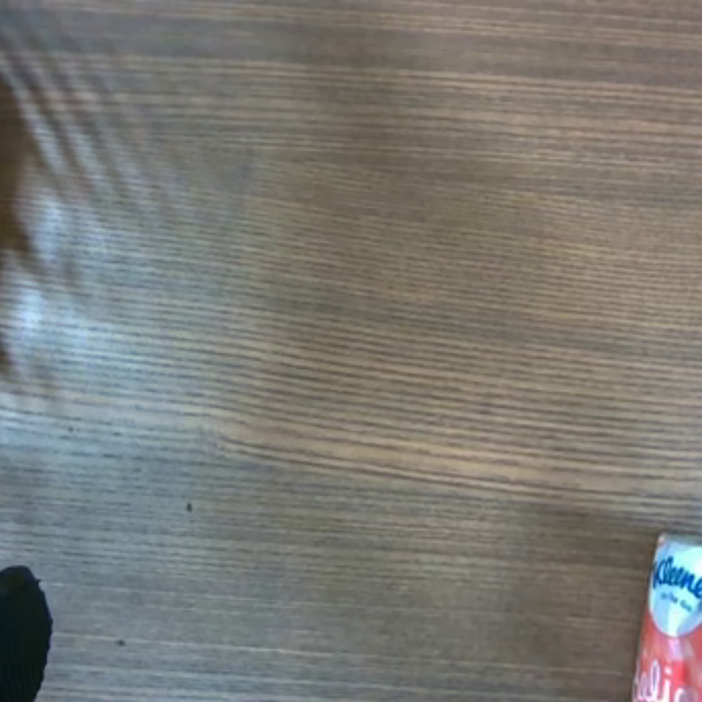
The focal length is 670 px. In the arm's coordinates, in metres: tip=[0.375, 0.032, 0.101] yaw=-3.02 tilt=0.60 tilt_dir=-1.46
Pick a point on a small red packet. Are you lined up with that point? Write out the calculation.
Small red packet: pixel (676, 654)
Spot straight below the gripper: (376, 529)
Offset right in the picture: about 0.081 m
Offset up in the picture: about -0.030 m
Picture right, in the arm's axes = (cos(yaw), sin(yaw)) = (cos(-3.02), sin(-3.02)) = (-0.993, -0.121)
Picture up, in the arm's axes = (-sin(yaw), cos(yaw)) = (0.121, -0.993)
Move = offset right * picture right + offset up * picture up = 0.081 * (-0.993, -0.121) + (-0.030) * (0.121, -0.993) = (-0.084, 0.020) m
New position = tip + move = (0.375, 0.032) + (-0.084, 0.020) = (0.291, 0.052) m
Distance to move = sqrt((-0.084)^2 + 0.020^2) = 0.086 m
Lined up (within 0.02 m)? 0.086 >= 0.02, so no
